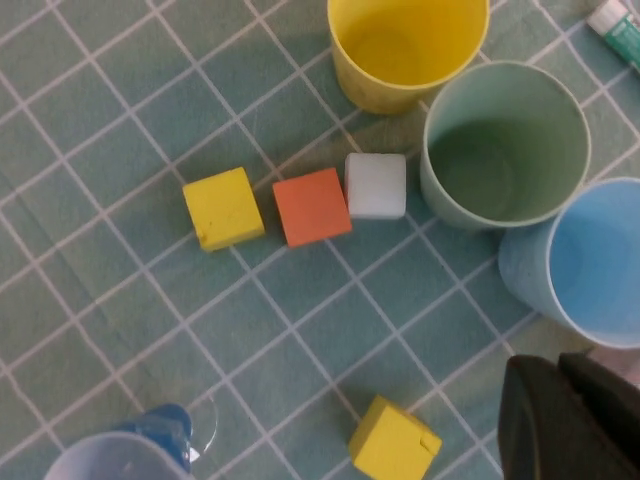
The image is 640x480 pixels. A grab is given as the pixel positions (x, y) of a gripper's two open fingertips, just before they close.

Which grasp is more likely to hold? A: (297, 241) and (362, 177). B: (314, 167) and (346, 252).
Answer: B

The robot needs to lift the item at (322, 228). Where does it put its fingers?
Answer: [[288, 162], [331, 269]]

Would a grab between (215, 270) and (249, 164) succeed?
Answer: Yes

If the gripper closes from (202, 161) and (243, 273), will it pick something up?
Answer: Yes

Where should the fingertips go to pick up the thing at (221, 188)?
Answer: [[203, 281], [256, 153]]

